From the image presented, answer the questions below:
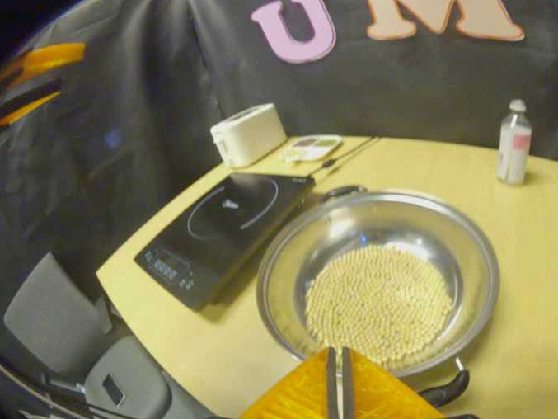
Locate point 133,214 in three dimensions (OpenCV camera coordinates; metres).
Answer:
(-0.589, -0.001, 0.949)

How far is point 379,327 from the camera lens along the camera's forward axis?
0.252 metres

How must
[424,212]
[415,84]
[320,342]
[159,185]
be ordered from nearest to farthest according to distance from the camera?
[320,342]
[424,212]
[415,84]
[159,185]

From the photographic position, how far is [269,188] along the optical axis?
1.635ft

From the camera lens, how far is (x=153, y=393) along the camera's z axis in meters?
0.493

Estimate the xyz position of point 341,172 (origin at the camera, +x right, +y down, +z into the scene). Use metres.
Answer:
(0.141, -0.098, 0.592)

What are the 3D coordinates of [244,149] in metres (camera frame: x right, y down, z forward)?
(-0.102, -0.191, 0.730)

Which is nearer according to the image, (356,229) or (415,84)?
(356,229)

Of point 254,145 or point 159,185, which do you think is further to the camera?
point 159,185

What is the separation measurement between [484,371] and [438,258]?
174 mm

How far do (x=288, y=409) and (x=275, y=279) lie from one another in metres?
0.223

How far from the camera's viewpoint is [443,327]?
218mm

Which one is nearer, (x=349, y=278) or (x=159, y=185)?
(x=349, y=278)

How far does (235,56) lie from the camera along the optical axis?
0.755 meters

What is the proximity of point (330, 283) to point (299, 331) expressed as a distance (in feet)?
0.295

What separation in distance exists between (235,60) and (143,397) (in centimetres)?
118.0

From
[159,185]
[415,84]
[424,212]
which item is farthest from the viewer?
[159,185]

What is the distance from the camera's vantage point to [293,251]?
32.9 centimetres

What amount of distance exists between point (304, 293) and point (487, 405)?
0.267m

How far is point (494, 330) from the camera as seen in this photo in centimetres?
19.0

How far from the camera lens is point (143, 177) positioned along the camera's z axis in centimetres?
94.9

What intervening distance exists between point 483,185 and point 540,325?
1.090 feet

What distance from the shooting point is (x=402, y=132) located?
0.639 m
